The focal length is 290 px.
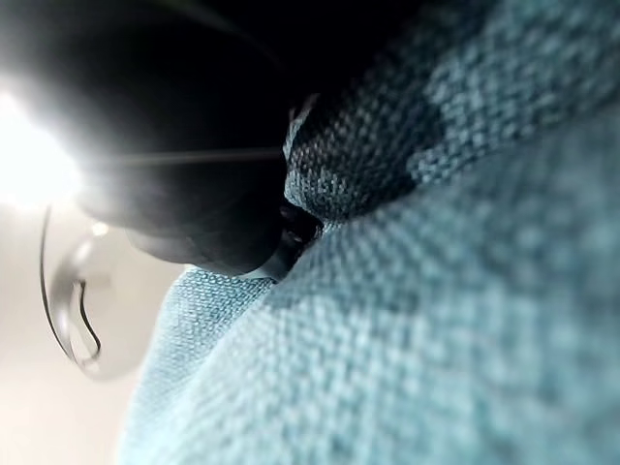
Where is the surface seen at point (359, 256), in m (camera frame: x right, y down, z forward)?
(0.012, 0.003, 0.062)

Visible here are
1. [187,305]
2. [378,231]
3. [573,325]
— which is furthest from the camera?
[187,305]

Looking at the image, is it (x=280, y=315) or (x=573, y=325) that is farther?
(x=280, y=315)

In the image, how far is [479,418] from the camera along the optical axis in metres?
0.043

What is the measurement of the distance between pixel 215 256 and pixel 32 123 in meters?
0.043

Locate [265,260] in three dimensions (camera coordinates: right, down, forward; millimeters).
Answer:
(-11, 4, 83)

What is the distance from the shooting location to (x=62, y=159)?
0.053 meters

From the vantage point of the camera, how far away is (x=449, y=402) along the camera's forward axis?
0.144 feet

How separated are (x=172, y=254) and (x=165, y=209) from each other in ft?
0.062

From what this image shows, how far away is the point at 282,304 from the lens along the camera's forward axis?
0.072 metres

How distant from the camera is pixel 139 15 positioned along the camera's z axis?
0.120 feet

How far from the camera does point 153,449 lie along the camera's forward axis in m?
0.080

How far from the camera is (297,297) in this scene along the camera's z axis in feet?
0.226

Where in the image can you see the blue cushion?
[465,292]

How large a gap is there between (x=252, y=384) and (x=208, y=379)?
0.058ft

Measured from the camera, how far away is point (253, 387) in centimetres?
6.5

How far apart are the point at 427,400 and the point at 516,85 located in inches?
2.07

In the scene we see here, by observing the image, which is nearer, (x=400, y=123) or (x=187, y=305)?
(x=400, y=123)
